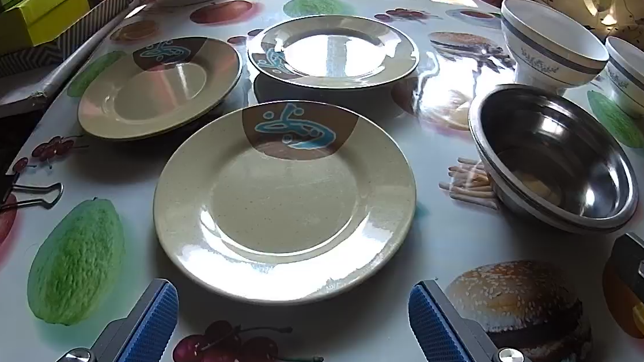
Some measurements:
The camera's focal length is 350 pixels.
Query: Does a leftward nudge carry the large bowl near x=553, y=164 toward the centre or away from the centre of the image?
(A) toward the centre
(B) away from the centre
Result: A
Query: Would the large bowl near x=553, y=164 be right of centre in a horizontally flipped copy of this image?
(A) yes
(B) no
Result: B
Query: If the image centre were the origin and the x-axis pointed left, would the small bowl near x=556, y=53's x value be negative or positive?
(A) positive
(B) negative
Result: B
